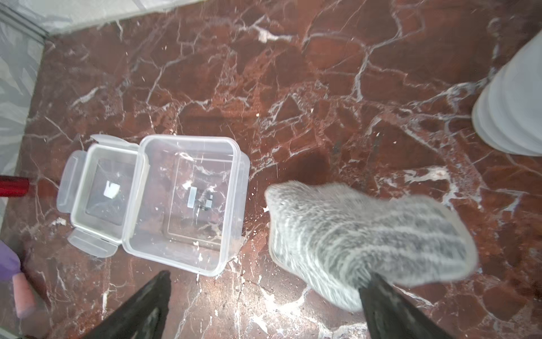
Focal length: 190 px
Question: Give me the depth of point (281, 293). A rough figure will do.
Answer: 29 cm

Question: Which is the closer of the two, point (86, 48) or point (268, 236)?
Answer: Point (268, 236)

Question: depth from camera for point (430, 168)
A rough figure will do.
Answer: 26 cm

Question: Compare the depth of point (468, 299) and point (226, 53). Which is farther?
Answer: Point (226, 53)

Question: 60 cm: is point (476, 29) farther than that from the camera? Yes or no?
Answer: No

